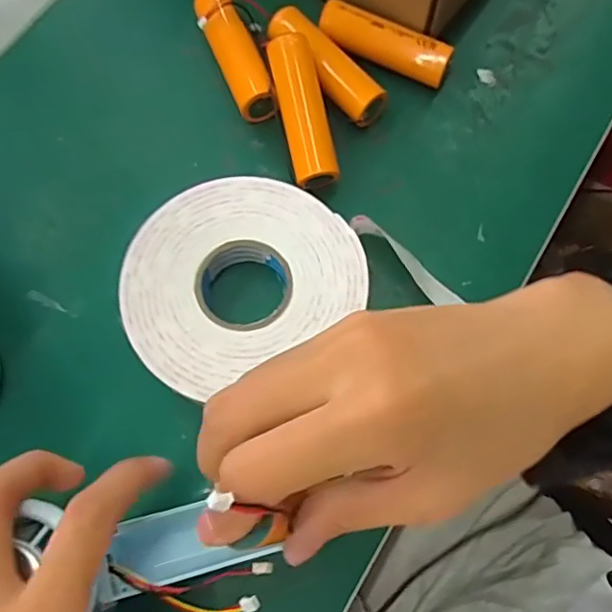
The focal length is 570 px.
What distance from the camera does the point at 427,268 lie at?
287 mm

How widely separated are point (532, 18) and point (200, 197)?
230 mm

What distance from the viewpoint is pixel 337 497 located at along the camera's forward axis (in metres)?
0.17

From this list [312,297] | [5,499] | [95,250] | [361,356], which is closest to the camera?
[361,356]

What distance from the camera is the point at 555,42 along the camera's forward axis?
336 millimetres

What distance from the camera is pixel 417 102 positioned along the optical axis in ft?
1.04

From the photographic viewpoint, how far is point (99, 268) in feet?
0.96

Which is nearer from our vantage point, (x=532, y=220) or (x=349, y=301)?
(x=349, y=301)

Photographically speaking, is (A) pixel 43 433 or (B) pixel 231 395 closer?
(B) pixel 231 395

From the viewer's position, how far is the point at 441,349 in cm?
15.5

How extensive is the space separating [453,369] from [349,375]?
0.03m

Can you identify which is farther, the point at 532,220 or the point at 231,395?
the point at 532,220

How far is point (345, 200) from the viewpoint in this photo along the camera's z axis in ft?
0.99

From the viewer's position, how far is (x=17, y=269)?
11.23 inches

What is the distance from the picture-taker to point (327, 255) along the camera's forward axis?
26.6 centimetres

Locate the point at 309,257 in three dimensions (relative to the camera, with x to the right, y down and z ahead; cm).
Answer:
(0.2, -2.2, 26.6)

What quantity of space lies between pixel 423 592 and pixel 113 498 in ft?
0.97

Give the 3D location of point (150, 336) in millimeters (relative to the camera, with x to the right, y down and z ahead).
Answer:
(-67, 14, 255)

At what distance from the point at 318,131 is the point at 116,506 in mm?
194

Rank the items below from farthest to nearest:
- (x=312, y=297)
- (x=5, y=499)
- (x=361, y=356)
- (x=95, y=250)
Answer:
(x=95, y=250) → (x=312, y=297) → (x=5, y=499) → (x=361, y=356)

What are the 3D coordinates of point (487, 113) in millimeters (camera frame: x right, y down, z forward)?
(101, -107, 318)

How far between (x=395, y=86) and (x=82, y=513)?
0.845 ft

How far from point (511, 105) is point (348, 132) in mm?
95
